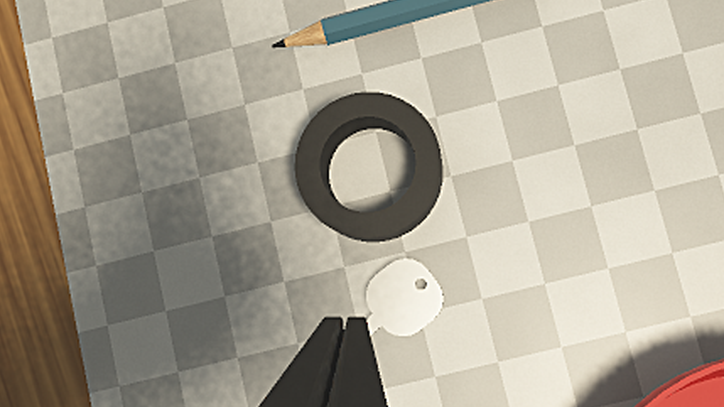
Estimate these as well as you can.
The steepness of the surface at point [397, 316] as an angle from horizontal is 0 degrees.
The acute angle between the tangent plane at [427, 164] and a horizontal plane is 0 degrees.
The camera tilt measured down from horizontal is 80 degrees.
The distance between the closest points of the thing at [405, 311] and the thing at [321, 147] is 0.008 meters.
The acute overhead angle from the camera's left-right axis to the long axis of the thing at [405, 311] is 37 degrees.
